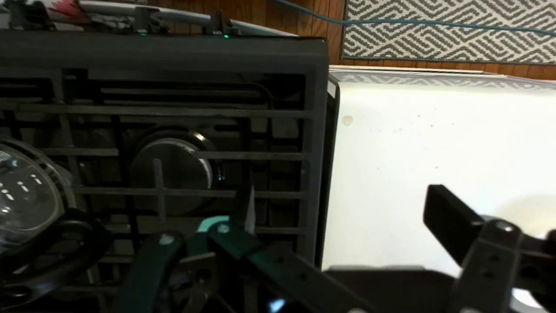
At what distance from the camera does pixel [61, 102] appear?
About 34.6 cm
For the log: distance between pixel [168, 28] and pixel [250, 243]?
About 40.4 cm
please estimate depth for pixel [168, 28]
About 42.6 cm
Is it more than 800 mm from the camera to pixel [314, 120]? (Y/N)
N
